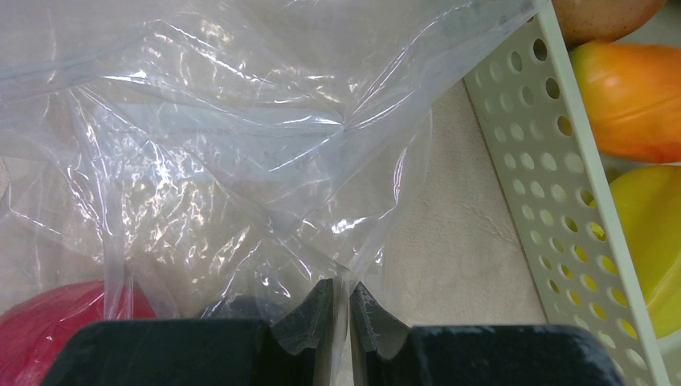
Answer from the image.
<question>I need the actual distance from the red fruit seen at <57, 322> to point <246, 140>, not the on-screen one. [m] Roughly is fine. Tell me briefly.</question>
<answer>About 0.11 m.</answer>
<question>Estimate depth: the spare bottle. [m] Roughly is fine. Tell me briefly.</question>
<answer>No spare bottle in view, so I can't say.</answer>
<question>How far does the camera sit from the basket wall? [m] Roughly is fine. Tell me briefly.</question>
<answer>Looks like 0.15 m.</answer>
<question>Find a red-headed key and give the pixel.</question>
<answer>I don't see any red-headed key in this image.</answer>
